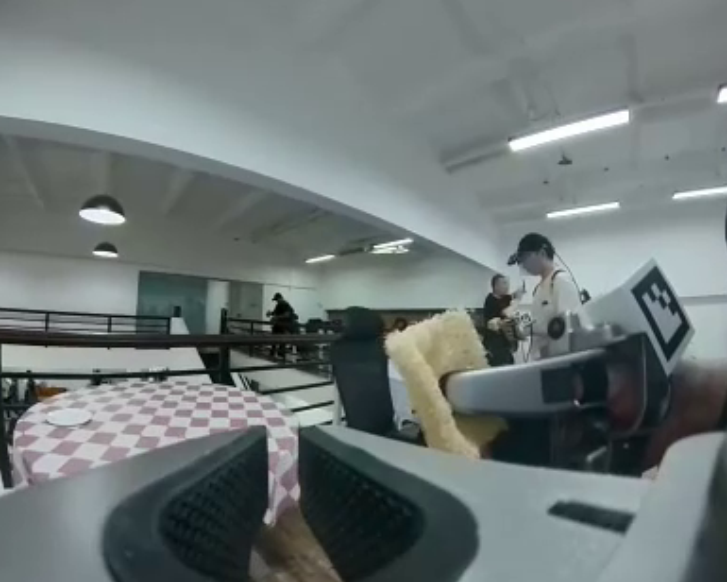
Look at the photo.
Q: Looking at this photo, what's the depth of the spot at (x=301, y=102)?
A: 224.0 centimetres.
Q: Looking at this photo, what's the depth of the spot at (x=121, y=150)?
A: 120.1 centimetres.
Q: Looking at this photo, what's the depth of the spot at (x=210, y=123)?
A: 155.8 centimetres.
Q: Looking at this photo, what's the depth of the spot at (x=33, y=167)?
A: 225.3 centimetres.
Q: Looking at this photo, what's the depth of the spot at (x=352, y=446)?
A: 8.6 centimetres.
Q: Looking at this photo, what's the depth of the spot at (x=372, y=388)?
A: 147.3 centimetres.
